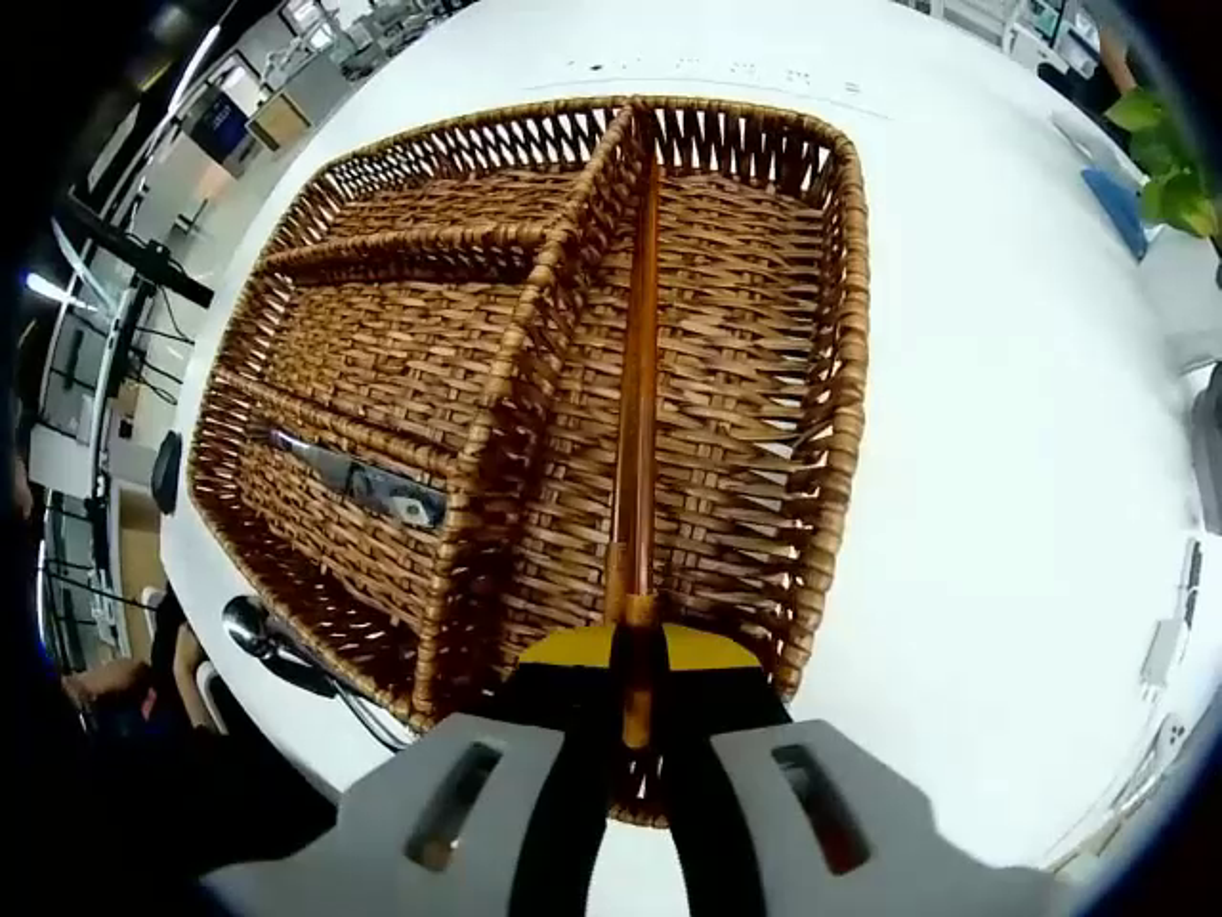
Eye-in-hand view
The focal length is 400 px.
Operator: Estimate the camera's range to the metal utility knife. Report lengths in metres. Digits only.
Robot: 0.152
